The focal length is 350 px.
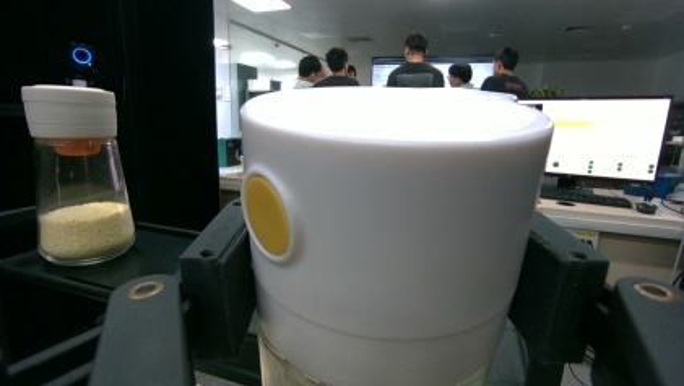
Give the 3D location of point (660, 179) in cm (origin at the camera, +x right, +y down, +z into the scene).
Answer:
(144.2, -6.3, 159.3)

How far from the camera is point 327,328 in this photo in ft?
0.21

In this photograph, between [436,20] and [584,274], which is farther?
[436,20]

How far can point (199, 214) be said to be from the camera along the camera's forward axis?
1.24 metres

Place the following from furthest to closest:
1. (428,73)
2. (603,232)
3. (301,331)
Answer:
1. (428,73)
2. (603,232)
3. (301,331)

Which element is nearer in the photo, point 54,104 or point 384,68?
point 54,104

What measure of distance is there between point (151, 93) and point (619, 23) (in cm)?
546.8

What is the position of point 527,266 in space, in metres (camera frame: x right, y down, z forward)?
(0.041, 0.016, 0.078)

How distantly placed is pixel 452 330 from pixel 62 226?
0.30 m

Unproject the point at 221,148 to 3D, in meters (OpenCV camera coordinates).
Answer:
(-0.711, -0.265, 2.088)

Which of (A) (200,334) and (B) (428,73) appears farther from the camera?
(B) (428,73)

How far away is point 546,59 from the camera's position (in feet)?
16.89

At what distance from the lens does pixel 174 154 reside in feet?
4.07

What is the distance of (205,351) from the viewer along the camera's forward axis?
0.243 ft

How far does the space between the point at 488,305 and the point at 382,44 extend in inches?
230.10

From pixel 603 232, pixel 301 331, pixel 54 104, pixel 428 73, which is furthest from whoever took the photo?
pixel 428 73

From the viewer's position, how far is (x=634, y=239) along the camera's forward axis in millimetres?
1198

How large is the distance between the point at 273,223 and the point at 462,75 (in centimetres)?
374.2

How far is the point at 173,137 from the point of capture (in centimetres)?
123.3

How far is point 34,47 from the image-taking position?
1.10 meters

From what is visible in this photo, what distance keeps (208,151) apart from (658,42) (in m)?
6.09

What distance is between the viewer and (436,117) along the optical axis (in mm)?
61

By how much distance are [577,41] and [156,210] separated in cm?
580.9
